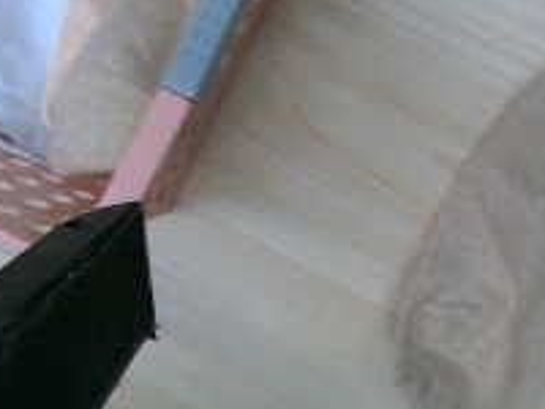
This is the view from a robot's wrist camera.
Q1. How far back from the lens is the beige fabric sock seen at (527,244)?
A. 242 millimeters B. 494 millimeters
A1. A

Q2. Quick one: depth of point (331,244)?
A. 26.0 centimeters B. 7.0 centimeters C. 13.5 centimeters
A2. A

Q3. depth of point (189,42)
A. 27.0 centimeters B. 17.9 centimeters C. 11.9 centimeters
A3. B

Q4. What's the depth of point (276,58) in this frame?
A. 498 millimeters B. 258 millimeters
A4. B

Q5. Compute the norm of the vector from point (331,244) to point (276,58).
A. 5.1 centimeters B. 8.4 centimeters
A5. B

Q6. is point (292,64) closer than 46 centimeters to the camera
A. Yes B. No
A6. A

